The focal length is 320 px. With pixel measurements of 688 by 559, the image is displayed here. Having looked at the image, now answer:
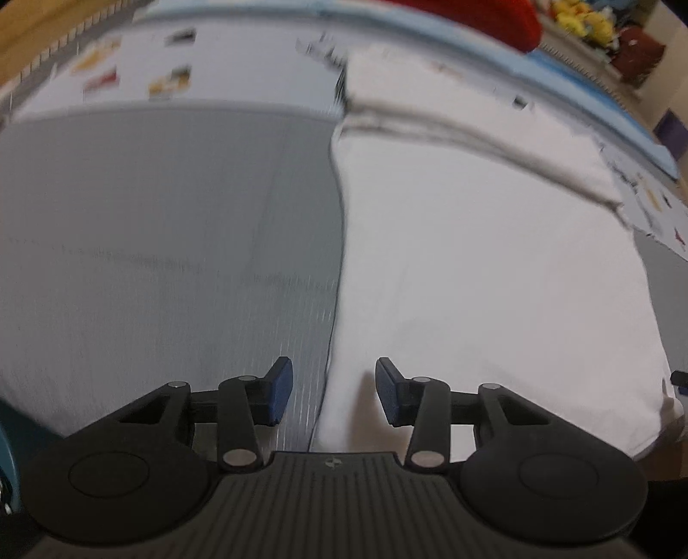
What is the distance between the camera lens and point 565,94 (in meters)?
0.551

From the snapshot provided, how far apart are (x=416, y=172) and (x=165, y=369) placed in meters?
0.265

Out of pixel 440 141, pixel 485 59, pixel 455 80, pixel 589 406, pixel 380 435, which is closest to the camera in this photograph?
pixel 380 435

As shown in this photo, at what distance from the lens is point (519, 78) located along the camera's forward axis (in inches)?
20.73

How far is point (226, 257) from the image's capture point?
214mm

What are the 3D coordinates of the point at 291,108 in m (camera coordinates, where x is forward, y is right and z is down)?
(0.302, -0.047, -0.191)

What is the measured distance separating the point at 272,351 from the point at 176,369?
6.2 centimetres

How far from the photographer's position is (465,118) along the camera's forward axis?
1.050 ft

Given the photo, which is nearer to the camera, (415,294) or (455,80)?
(415,294)

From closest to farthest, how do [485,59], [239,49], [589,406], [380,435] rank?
1. [380,435]
2. [589,406]
3. [239,49]
4. [485,59]

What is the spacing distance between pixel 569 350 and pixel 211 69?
0.511 metres

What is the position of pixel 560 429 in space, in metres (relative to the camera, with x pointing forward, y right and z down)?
(0.061, 0.057, 0.036)

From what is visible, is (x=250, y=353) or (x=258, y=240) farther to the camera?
(x=258, y=240)

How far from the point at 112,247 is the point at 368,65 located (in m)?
0.360

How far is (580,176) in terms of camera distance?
1.080ft

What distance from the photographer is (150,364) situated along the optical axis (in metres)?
0.173

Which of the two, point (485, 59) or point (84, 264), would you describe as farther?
point (485, 59)

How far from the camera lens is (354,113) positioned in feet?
1.005

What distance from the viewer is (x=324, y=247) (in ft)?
0.753

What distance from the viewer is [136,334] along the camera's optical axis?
0.586 feet

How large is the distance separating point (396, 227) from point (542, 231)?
0.171 m

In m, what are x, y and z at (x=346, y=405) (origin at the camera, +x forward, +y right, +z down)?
(0.181, 0.006, 0.070)

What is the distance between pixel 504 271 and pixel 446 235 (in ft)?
0.196
